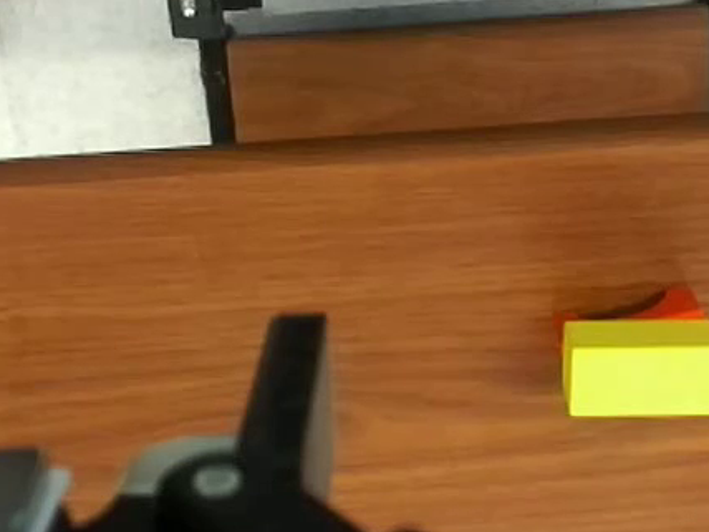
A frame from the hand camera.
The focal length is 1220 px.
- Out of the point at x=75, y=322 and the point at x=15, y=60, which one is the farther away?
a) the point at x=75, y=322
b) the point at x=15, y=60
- b
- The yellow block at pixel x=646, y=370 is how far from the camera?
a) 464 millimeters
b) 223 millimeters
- a
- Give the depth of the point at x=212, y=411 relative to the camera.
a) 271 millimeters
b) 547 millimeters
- b
